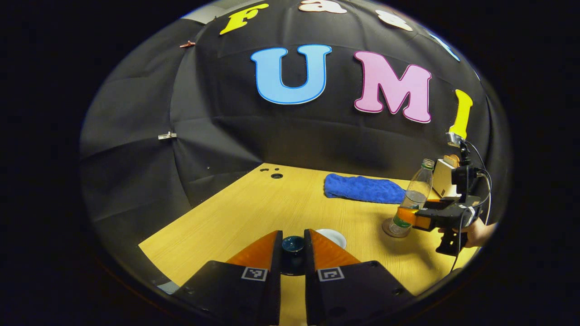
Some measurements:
[request] distance from the spot at pixel (316,79) to the wooden table at (253,203)? No need to be exact. Write numbers in words.
[reply] Fifty-five centimetres.
[request] How far away does the dark teal teacup lid at (292,246) sit from the point where this was shot? No need to be exact. Write numbers in words.
[reply] Twelve centimetres.
[request] What is the distance between the camera and the spot at pixel (284,197)? No need to be exact. Write numbers in words.
[reply] Forty-nine centimetres.
[request] Can you tell how far the coaster at (389,228) is from the camera? No need to be exact. Write numbers in words.
[reply] Thirty centimetres.
[request] What's the range from the camera to the wooden table at (253,203)? No need to be exact. Write numbers in words.
[reply] Forty-five centimetres.
